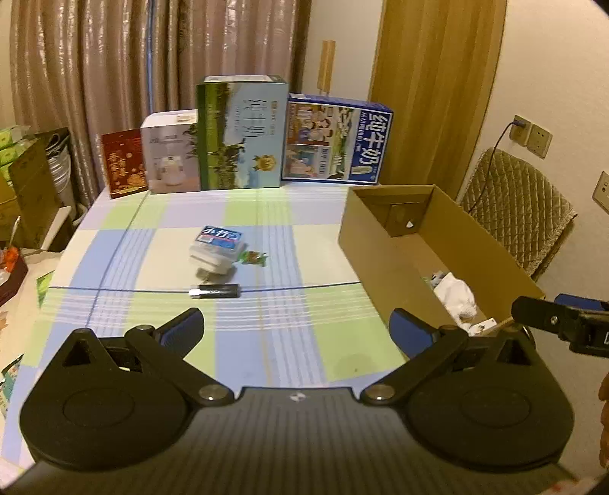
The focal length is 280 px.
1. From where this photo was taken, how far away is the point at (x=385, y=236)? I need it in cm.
The depth is 39.3 cm.
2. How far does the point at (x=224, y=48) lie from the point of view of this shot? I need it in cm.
I'd estimate 115.0 cm.
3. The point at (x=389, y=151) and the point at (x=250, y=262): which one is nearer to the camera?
The point at (x=250, y=262) is the nearer one.
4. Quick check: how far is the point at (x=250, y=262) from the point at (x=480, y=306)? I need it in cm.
It's about 44.3 cm.
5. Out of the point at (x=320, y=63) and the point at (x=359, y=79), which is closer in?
The point at (x=359, y=79), I think.
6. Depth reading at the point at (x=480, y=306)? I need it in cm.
Around 44.8 cm.
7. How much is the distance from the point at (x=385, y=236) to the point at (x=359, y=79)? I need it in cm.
61.1 cm or so.
